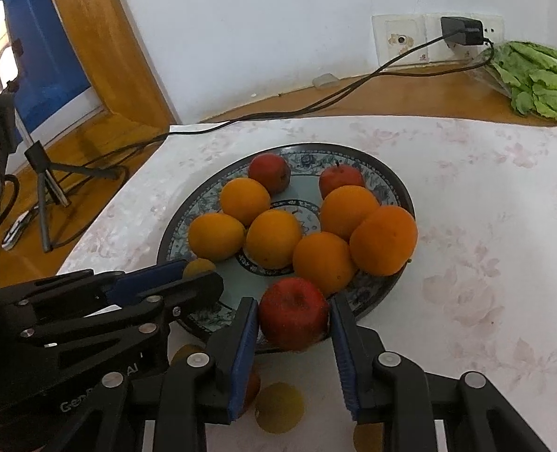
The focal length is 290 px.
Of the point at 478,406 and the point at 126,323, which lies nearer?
the point at 478,406

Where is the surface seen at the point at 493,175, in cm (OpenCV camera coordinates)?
(17.1, -4.2, 18.2)

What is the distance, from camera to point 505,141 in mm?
204

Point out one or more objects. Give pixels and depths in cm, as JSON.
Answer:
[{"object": "patterned plate", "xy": [385, 179], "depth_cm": 18.8}, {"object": "pale floral cloth", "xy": [530, 245], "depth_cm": 13.3}, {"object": "red apple", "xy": [293, 313], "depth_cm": 10.6}]

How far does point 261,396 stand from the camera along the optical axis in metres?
0.11

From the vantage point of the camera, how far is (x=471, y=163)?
198 mm

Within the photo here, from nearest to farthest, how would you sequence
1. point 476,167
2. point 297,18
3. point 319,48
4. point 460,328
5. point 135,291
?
point 460,328 < point 135,291 < point 476,167 < point 297,18 < point 319,48

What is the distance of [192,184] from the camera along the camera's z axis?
283mm

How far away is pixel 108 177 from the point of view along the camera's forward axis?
0.39 meters

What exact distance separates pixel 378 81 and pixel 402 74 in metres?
0.04

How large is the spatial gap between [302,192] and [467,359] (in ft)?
0.53

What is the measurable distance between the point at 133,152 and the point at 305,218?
0.36 meters

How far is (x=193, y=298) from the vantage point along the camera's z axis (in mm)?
136

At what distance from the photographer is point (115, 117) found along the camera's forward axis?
38.2 cm

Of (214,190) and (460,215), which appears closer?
(460,215)

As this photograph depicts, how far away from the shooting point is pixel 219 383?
70 mm

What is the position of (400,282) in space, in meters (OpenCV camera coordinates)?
(0.069, 0.032, 0.151)

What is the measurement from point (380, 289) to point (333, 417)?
0.222ft
